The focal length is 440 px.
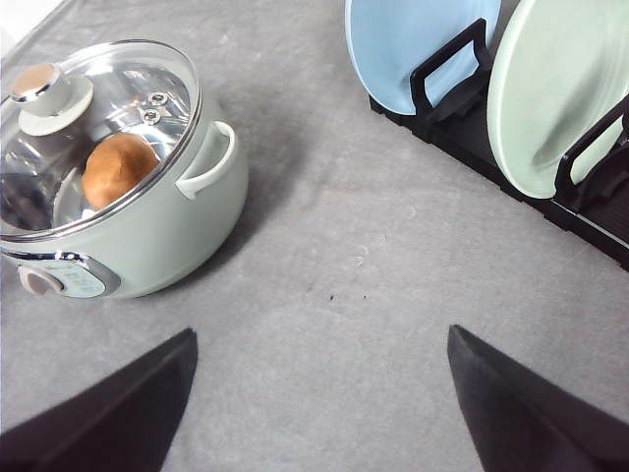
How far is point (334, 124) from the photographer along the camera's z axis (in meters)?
0.54

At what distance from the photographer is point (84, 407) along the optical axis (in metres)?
0.08

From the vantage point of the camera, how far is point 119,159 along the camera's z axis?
43.6 cm

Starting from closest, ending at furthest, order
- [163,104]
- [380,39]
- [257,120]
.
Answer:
[380,39] < [163,104] < [257,120]

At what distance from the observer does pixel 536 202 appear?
41.6cm

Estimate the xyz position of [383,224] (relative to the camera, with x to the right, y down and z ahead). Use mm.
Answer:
(61, -10, 449)

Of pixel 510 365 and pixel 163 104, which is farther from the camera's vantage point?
pixel 163 104

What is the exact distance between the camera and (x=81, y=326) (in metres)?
0.47

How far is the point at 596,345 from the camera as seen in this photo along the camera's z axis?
13.81 inches

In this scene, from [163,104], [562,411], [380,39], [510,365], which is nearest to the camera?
[562,411]

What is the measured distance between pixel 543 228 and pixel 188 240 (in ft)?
1.08

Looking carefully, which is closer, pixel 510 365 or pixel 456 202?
pixel 510 365

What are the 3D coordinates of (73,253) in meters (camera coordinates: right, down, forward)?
(-0.207, 0.015, 0.370)

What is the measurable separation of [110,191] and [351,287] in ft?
0.82

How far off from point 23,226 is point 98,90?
0.17 meters

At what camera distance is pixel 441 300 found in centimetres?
39.4

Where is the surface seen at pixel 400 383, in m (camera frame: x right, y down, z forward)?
(0.063, 0.122, 0.363)

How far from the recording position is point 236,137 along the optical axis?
386mm

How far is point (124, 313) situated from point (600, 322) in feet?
1.45

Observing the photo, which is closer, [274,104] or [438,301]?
[438,301]

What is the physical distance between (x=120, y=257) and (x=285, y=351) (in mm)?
166

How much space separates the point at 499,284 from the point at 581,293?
64 millimetres

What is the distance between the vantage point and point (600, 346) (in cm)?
35.0
